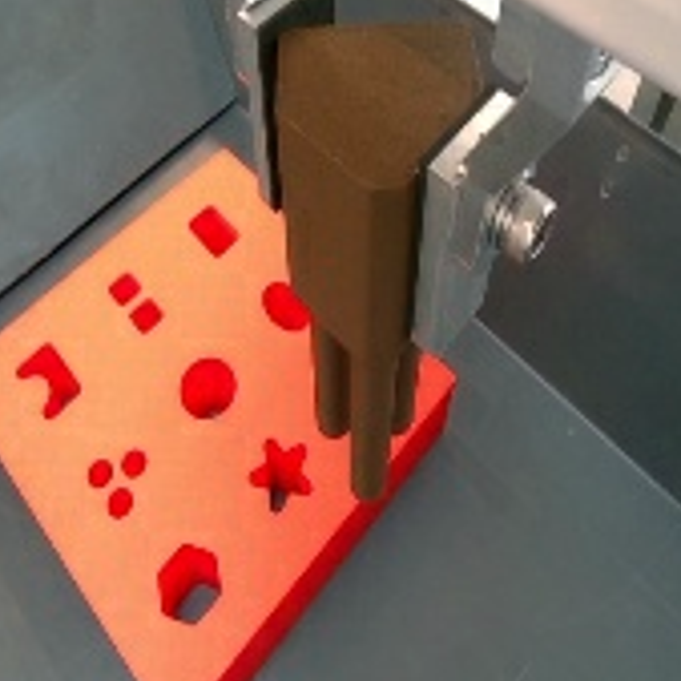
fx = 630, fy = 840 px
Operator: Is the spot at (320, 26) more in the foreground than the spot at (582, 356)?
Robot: yes
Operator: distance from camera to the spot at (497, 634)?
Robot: around 37.9 centimetres
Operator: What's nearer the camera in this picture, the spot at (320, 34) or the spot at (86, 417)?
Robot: the spot at (320, 34)
